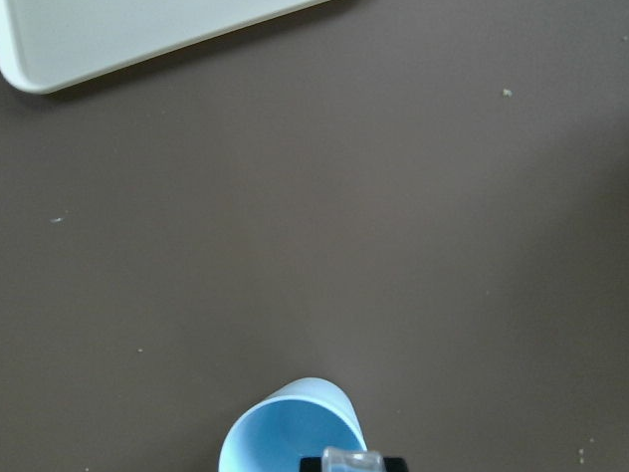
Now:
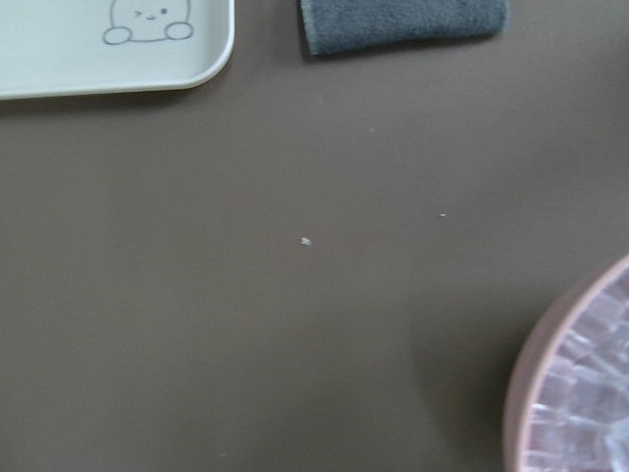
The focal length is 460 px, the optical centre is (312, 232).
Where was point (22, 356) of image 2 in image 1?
[280, 251]
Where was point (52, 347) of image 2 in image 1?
[305, 235]
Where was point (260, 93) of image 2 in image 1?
out of view
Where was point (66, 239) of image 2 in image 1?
[292, 138]
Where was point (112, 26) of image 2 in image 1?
out of view
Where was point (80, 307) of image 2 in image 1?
[322, 193]
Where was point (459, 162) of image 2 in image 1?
out of view
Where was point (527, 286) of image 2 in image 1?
out of view
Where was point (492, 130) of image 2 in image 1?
out of view
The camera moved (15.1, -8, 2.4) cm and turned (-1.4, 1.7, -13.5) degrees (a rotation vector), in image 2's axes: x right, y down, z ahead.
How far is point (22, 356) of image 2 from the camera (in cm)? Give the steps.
Same point in image 1: (280, 251)
Lens distortion: small
Corrected for the turn = (280, 251) rotated by (1.4, -1.7, 13.5) degrees = (264, 230)
Disparity in x = 264 − 22 = 242 px
Pixels from centre = 264 − 312 = -48 px
Depth = (focal length × move right − pixels from centre × move ahead) / disparity = (460 × 15.1 − (-48) × 2.4) / 242 = (6946 − (-115.2)) / 242 = 7061.2 / 242 = 29.2 cm
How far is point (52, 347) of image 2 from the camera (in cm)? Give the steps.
Same point in image 1: (305, 235)
Lens distortion: small
Corrected for the turn = (305, 235) rotated by (1.4, -1.7, 13.5) degrees = (292, 221)
Disparity in x = 292 − 52 = 240 px
Pixels from centre = 292 − 312 = -20 px
Depth = (focal length × move right − pixels from centre × move ahead) / disparity = (460 × 15.1 − (-20) × 2.4) / 240 = (6946 − (-48)) / 240 = 6994 / 240 = 29.1 cm
